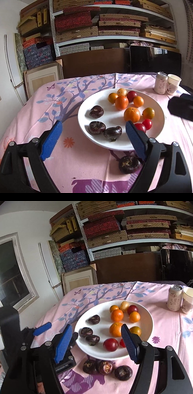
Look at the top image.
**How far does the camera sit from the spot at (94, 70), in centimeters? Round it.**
111 centimeters

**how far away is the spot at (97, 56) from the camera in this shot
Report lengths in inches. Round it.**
41 inches

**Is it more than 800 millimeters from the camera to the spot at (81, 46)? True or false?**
True

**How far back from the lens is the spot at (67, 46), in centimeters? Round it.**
101 centimeters

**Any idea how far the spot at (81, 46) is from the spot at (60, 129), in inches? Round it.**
45 inches

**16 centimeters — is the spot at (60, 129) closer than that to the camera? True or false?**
True

